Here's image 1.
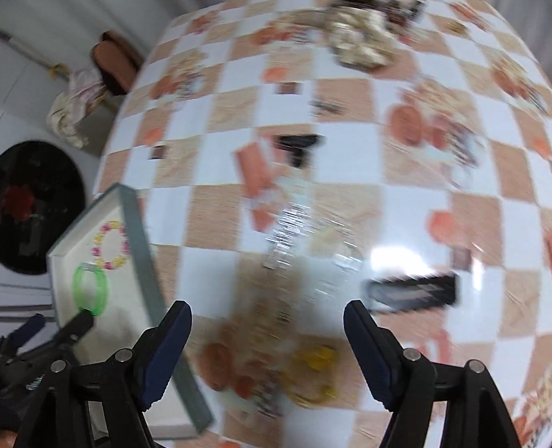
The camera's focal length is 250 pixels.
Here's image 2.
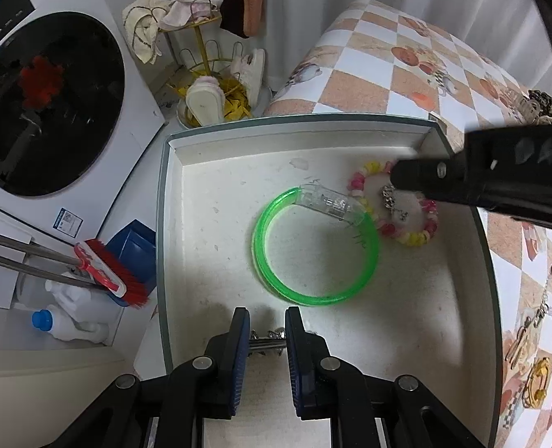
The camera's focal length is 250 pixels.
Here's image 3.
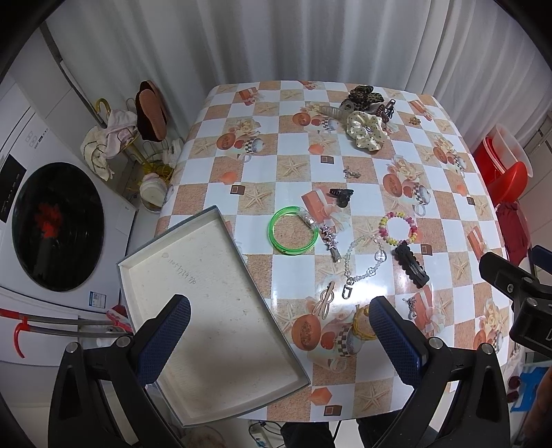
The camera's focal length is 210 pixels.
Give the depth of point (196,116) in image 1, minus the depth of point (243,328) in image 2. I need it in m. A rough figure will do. 0.18m
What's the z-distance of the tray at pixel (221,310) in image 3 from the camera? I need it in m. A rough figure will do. 0.29m
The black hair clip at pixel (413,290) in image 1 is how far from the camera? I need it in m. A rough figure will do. 0.17m
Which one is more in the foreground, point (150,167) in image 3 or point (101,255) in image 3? point (101,255) in image 3
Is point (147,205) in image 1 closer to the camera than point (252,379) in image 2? no
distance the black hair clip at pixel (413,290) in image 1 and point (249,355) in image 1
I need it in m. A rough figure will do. 0.15m
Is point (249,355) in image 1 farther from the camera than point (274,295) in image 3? no
